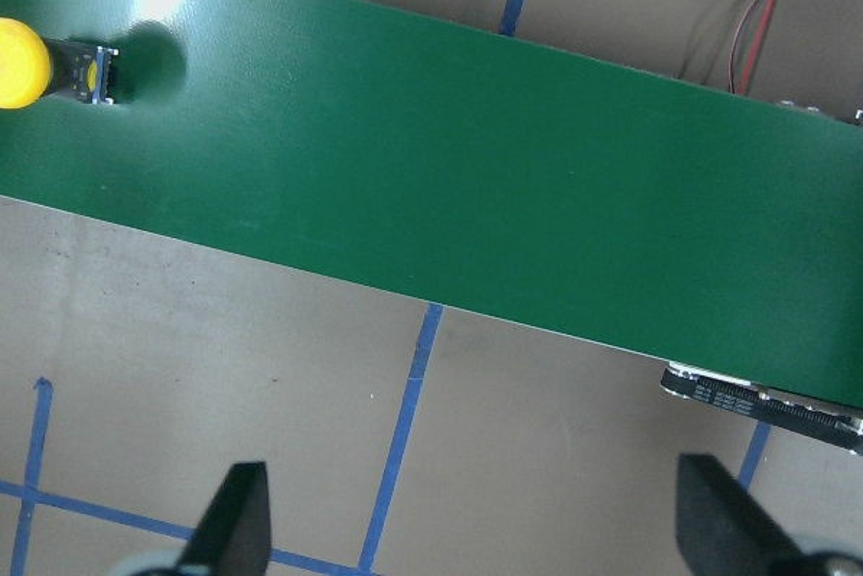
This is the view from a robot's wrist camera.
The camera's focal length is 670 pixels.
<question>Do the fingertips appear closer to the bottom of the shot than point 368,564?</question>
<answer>no</answer>
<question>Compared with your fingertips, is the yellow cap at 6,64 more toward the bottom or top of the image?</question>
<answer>top</answer>
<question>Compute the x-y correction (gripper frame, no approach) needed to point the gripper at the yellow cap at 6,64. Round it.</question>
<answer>19 centimetres to the left, 11 centimetres up</answer>
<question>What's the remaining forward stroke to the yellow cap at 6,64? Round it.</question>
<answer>15 centimetres</answer>
